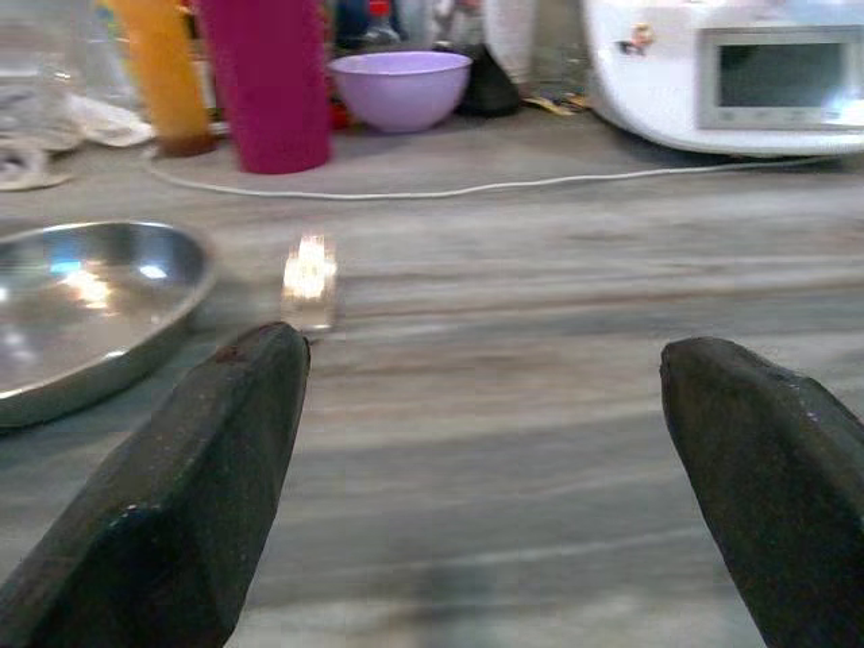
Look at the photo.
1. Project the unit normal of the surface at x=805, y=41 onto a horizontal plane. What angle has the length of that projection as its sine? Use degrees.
~53°.
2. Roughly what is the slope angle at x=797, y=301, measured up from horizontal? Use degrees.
~0°.
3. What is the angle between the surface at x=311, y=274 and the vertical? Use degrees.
~79°.
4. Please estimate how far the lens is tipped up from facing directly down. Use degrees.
~56°.
